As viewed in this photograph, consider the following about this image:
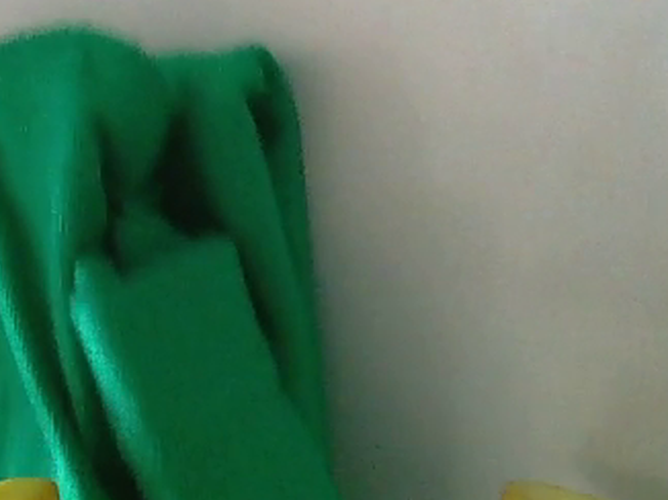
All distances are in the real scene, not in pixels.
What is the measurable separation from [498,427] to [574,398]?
12 mm

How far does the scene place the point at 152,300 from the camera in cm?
9.8

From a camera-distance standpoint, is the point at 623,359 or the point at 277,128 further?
the point at 277,128

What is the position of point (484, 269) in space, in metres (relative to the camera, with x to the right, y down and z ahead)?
(0.019, 0.002, 0.108)

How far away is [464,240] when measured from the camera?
4.28 inches

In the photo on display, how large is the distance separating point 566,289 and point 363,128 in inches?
1.42

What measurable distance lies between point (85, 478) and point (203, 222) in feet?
0.12

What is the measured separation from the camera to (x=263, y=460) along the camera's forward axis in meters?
0.10

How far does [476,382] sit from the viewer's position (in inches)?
4.38

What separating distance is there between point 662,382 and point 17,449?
0.09 metres

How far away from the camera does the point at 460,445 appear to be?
0.376 ft

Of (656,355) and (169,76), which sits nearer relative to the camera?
(656,355)

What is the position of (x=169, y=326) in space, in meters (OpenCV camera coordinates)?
(-0.021, 0.009, 0.099)

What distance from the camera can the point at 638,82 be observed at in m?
0.09

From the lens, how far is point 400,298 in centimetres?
11.7

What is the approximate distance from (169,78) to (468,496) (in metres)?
0.07

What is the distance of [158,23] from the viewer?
0.14 meters

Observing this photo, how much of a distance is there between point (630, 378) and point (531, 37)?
42 millimetres

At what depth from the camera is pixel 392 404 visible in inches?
4.75

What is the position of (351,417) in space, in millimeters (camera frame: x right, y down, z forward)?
(2, 26, 126)
